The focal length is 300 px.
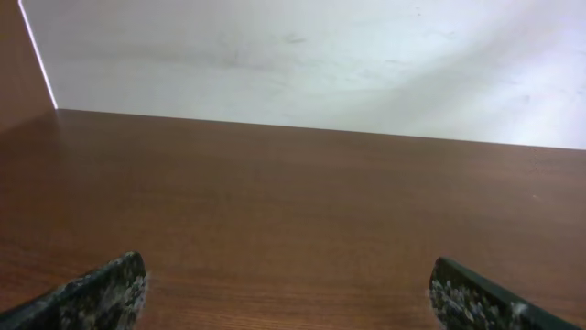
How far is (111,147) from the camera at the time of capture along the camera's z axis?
512 mm

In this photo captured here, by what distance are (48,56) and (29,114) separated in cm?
12.3

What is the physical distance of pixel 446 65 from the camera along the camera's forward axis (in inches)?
21.53

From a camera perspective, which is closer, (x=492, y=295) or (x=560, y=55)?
(x=492, y=295)

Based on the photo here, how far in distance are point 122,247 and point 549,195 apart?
59.7 cm

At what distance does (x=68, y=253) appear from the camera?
12.15 inches

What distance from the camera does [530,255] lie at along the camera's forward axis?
1.122ft

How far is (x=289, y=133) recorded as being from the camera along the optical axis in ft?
1.969

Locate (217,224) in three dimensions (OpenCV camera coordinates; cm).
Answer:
(-9.2, 7.1, 36.0)

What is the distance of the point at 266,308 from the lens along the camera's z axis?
0.878 ft

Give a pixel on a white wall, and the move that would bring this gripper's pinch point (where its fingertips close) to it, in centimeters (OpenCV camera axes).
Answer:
(320, 63), offset (5.1, -22.7, 46.8)

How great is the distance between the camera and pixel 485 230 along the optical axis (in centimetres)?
37.6

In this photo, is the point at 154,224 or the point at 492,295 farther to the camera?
the point at 154,224

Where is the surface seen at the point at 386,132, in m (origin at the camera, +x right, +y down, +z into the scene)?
(0.194, -0.069, 0.621)

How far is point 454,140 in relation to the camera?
61.1 centimetres

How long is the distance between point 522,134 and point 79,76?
0.922 meters

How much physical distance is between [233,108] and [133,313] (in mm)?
564

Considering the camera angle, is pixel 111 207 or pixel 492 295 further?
pixel 111 207
